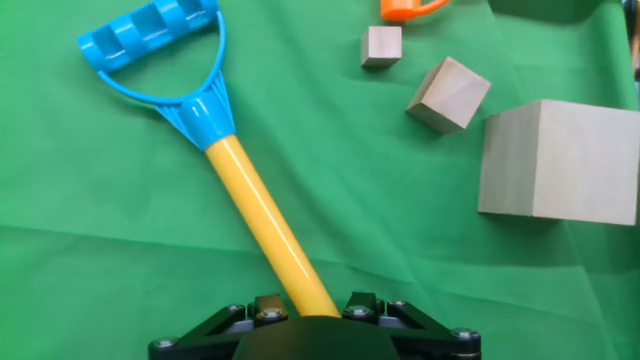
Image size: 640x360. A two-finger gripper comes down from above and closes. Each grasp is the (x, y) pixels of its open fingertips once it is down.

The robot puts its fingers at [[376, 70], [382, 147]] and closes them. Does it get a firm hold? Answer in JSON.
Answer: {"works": false, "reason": "finger_hits_object"}

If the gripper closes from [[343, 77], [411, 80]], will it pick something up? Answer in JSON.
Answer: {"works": false, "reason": "slips"}

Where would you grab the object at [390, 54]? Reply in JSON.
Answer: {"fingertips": [[343, 49], [411, 52]]}

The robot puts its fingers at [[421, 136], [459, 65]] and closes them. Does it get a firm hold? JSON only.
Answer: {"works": true}

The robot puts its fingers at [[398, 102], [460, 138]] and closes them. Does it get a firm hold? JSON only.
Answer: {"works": true}

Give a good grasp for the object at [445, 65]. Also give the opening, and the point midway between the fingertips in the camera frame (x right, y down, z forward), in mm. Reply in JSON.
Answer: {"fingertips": [[404, 145], [472, 55]], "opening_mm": 73, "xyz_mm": [71, -47, 278]}

